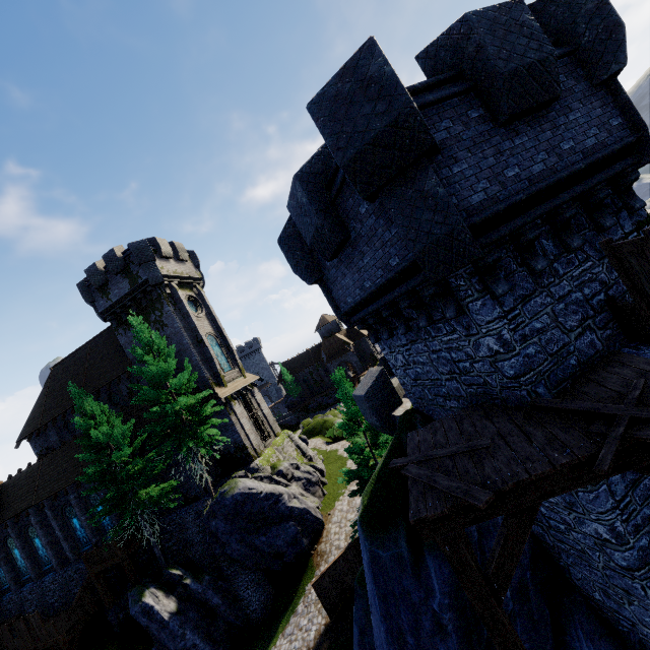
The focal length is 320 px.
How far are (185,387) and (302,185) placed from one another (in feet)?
61.3

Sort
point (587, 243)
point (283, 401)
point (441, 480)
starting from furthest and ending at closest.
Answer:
1. point (283, 401)
2. point (587, 243)
3. point (441, 480)

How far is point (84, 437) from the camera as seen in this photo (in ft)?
69.9

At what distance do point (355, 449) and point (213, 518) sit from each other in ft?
35.1

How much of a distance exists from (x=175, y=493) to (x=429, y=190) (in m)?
26.2

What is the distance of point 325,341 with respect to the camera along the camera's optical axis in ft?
210

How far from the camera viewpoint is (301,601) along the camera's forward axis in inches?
750

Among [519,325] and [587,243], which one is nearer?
[519,325]

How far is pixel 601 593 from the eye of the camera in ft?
20.9

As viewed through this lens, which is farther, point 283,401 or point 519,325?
point 283,401

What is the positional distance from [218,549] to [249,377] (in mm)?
13864

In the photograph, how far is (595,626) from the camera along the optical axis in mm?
6656

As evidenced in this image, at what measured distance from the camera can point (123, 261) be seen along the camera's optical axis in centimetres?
2628

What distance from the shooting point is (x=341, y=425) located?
1814 cm

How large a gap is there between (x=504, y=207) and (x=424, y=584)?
7.00m

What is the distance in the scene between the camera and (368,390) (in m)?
11.6

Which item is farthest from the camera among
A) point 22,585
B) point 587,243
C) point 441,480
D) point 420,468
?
point 22,585

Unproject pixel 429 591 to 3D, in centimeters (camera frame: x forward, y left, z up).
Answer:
(609, -195, -500)

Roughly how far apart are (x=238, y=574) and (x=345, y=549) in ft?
28.6

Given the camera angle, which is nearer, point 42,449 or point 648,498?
point 648,498

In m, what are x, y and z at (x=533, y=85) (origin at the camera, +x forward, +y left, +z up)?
(5.52, -3.55, 4.06)

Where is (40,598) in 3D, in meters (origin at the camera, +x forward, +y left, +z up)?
(27.67, 24.26, -23.30)

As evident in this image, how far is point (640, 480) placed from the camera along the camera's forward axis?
5656 mm
